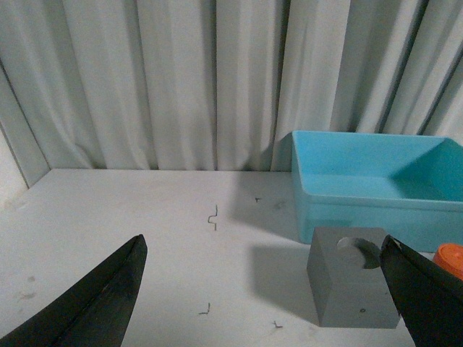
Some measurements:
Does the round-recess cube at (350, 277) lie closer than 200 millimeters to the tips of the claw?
no
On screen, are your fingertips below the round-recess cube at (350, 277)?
No.
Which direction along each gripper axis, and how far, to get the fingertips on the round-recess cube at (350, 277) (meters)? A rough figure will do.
The gripper should go 0.12 meters to the right, 0.18 meters down and 0.13 meters forward.
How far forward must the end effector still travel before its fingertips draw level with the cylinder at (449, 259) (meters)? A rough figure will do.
Estimated 0.16 meters.
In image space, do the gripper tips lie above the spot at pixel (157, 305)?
Yes.
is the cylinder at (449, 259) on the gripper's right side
yes
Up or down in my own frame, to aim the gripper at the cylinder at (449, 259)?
To aim directly at the cylinder at (449, 259), the end effector must shift, in its own frame, down.
